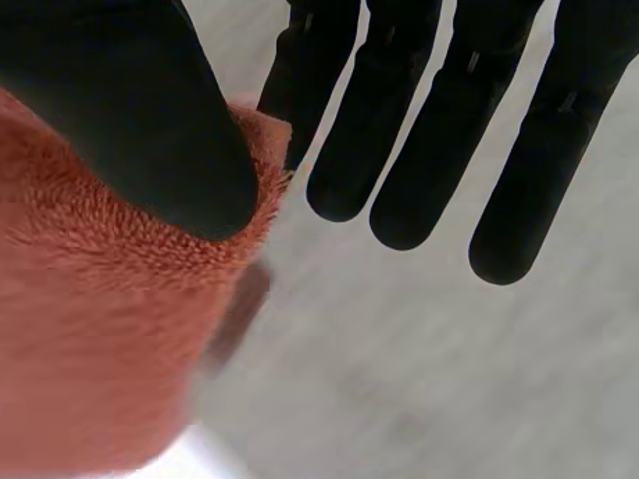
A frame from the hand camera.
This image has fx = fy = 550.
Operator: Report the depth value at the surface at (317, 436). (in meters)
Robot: 0.542 m
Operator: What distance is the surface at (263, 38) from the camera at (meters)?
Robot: 0.610 m
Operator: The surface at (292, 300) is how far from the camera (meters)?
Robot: 0.562 m
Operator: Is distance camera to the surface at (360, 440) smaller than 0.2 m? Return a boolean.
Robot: false
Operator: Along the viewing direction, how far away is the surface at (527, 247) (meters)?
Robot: 0.118 m
